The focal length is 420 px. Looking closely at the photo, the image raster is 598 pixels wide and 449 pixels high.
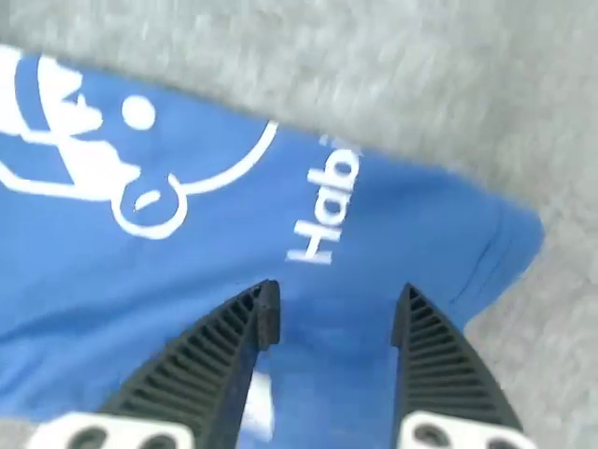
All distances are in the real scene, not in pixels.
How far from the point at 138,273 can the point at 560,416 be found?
210mm

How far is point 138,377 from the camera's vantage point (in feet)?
0.289

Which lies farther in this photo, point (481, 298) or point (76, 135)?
point (481, 298)

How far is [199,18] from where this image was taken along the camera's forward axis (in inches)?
6.46

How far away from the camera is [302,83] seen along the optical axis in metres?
0.172

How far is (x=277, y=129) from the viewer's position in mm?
171

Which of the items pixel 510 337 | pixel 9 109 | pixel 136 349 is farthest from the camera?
pixel 510 337

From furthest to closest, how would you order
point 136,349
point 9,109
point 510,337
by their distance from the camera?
point 510,337 > point 136,349 > point 9,109

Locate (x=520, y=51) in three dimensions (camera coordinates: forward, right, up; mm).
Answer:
(179, 90, 73)

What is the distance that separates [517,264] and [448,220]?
0.122 ft

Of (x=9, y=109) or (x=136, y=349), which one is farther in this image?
(x=136, y=349)

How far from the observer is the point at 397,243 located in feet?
0.586

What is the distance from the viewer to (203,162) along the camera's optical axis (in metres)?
0.169

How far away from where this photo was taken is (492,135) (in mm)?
184

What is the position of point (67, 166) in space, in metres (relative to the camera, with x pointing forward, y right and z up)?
(0.164, -0.093, 0.023)

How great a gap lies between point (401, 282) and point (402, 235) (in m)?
0.020

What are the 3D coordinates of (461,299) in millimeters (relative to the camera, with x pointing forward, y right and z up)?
(183, 66, -32)

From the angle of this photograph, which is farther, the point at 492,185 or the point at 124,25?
the point at 492,185

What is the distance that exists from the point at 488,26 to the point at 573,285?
123mm

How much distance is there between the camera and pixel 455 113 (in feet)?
0.592

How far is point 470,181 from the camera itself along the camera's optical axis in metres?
0.185

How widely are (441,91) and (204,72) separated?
0.098 meters

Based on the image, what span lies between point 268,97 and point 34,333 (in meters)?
0.135
